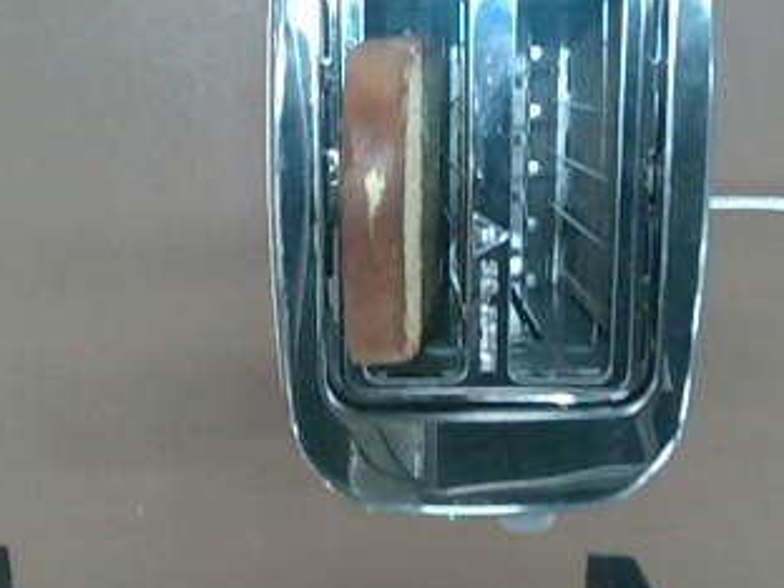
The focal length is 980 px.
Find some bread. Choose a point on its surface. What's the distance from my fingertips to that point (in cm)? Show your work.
Where the fingertips would meet: pixel (309, 576), depth ~ 16.4 cm
Bread: pixel (393, 74), depth ~ 28.7 cm
Ahead = object depth - fingertip depth = 28.7 - 16.4 = 12.3 cm
Right of the fingertips ~ 1.7 cm
Down from the fingertips ~ -10.4 cm
Distance = sqrt(ahead**2 + right**2 + down**2) = sqrt(12.3**2 + 1.7**2 + (-10.4)**2) = 16.2 cm
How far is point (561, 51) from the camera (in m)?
0.41
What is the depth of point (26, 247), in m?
0.53
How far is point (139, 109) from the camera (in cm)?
51.6
